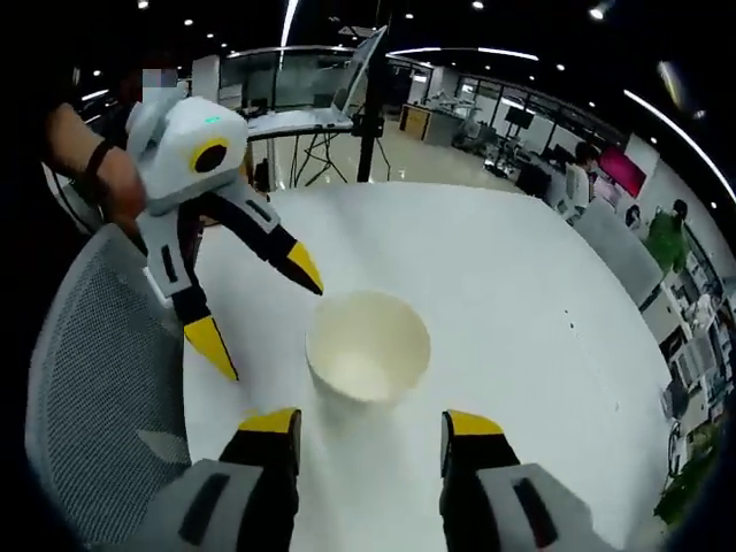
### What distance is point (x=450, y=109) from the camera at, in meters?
I'd estimate 3.48 meters.

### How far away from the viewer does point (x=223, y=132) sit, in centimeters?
10 centimeters.

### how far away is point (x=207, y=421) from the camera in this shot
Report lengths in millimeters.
It's about 179 millimeters away.

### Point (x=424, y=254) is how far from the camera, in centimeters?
Close to 40 centimeters.

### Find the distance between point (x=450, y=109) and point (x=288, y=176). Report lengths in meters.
The distance is about 3.66 meters.

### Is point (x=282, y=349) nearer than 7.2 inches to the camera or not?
nope

